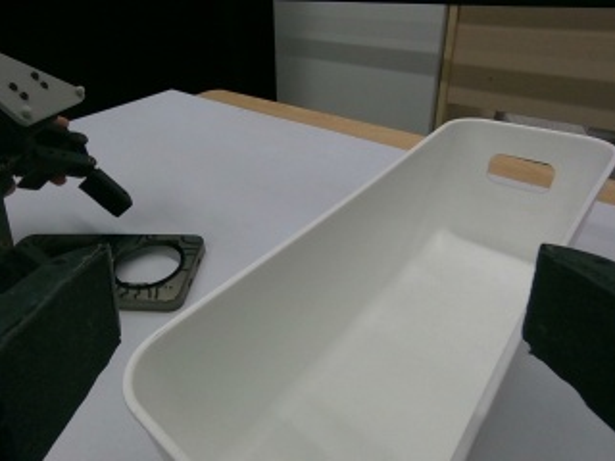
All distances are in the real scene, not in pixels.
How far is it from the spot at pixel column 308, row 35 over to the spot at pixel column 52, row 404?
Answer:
approx. 1.78 m
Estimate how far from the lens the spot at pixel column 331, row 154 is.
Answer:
approx. 0.48 m
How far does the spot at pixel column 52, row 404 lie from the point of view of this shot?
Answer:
approx. 0.06 m
